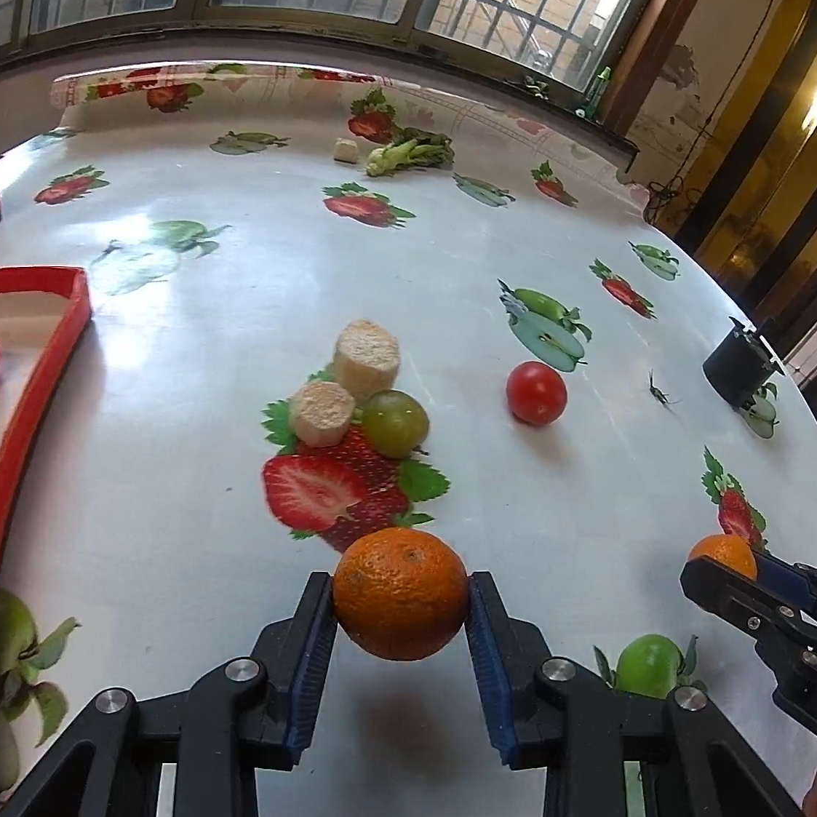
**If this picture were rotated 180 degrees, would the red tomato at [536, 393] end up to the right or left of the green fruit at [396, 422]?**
Left.

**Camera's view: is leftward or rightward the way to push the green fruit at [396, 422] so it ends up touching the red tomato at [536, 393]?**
Rightward.

